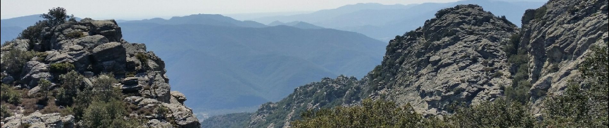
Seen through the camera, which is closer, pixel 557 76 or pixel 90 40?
pixel 90 40

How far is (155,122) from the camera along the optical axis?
1219 inches

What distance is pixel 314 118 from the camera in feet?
119

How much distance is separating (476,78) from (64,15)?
248ft

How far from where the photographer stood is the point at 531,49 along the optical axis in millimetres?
72312

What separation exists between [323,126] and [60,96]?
23954mm

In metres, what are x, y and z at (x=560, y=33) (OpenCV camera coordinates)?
(46.30, -5.59, 64.81)

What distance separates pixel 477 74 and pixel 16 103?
76177mm

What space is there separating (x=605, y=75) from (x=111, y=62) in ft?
146

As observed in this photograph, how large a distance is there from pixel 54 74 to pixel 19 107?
764 centimetres

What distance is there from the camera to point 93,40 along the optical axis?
145ft

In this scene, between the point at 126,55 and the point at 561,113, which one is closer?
the point at 561,113

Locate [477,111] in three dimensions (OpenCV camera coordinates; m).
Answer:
(17.11, 4.74, 35.50)

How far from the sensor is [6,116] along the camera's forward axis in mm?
23234

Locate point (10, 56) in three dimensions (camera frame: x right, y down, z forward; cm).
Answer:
(-3006, -77, 3662)

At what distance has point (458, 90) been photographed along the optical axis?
72812mm

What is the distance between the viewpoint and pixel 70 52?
40344 millimetres

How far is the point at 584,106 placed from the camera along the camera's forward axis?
23.5 meters

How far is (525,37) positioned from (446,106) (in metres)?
26.8

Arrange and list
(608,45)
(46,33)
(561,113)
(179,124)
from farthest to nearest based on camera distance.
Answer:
(46,33) → (179,124) → (561,113) → (608,45)

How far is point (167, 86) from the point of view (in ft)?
137

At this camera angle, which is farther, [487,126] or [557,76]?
[557,76]

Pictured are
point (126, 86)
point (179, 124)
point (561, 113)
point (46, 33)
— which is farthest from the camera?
point (46, 33)
